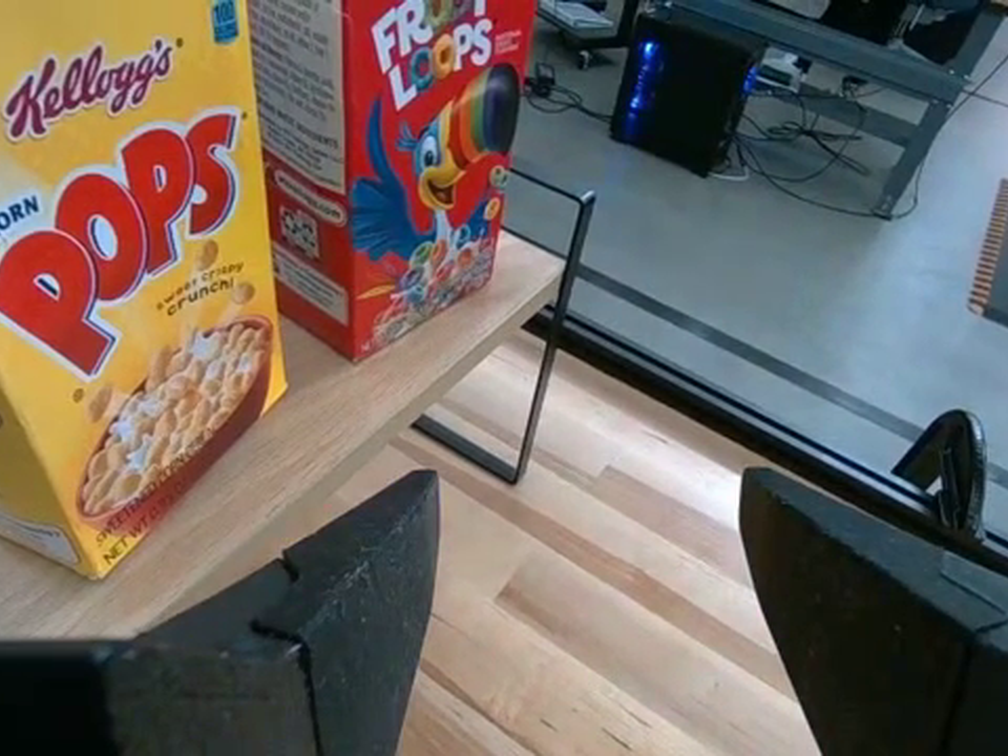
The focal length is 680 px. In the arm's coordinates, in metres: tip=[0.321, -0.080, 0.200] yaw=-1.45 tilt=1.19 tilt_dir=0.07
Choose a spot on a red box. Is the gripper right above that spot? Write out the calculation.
Red box: at (397, 145)
Going straight down, the gripper lands: below the image
Error right in the image ≈ -0.048 m
Error up in the image ≈ 0.101 m
Image right, in the arm's axes = (cos(yaw), sin(yaw)) = (cos(-1.45), sin(-1.45)) = (0.121, -0.993)
Image up, in the arm's axes = (-sin(yaw), cos(yaw)) = (0.993, 0.121)
Move = error right * image right + error up * image up = -0.048 * (0.121, -0.993) + 0.101 * (0.993, 0.121) = (0.094, 0.060) m
Target = tip + move = (0.321, -0.080) + (0.094, 0.060) = (0.415, -0.020) m
Distance to move = sqrt(0.094^2 + 0.060^2) = 0.112 m
Lined up (within 0.02 m)? 0.112 >= 0.02, so no
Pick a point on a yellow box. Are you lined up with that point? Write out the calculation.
Yellow box: at (82, 316)
Going straight down, the gripper lands: below the image
Error right in the image ≈ -0.092 m
Error up in the image ≈ 0.027 m
Image right, in the arm's axes = (cos(yaw), sin(yaw)) = (cos(-1.45), sin(-1.45)) = (0.121, -0.993)
Image up, in the arm's axes = (-sin(yaw), cos(yaw)) = (0.993, 0.121)
Move = error right * image right + error up * image up = -0.092 * (0.121, -0.993) + 0.027 * (0.993, 0.121) = (0.016, 0.095) m
Target = tip + move = (0.321, -0.080) + (0.016, 0.095) = (0.337, 0.015) m
Distance to move = sqrt(0.016^2 + 0.095^2) = 0.096 m
Lined up (within 0.02 m)? 0.096 >= 0.02, so no
